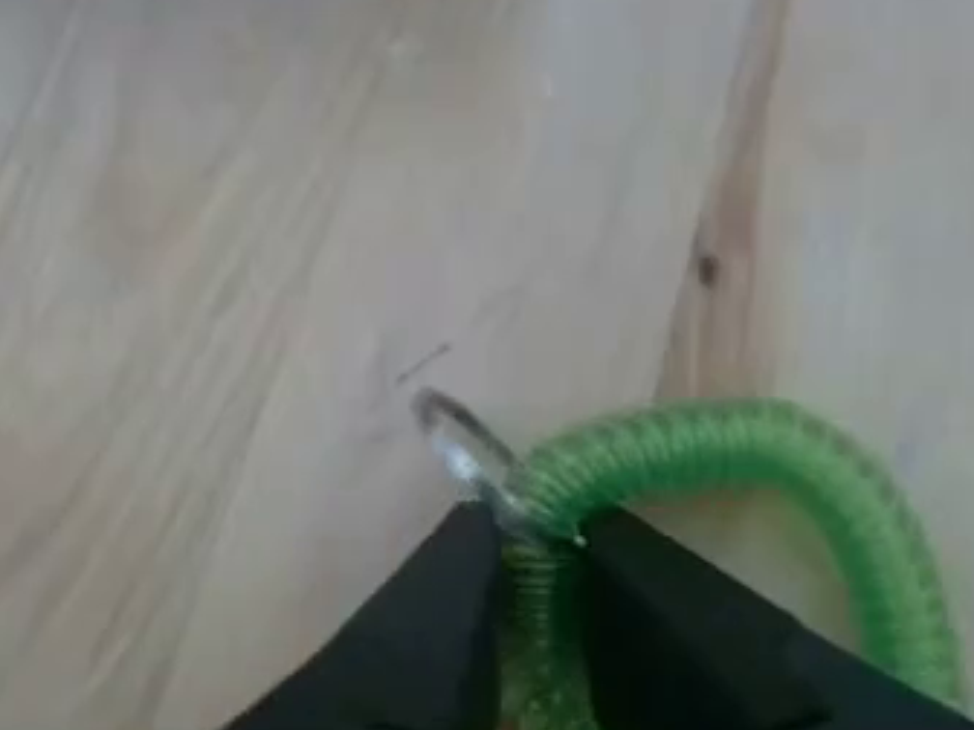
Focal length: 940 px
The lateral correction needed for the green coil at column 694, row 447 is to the right.
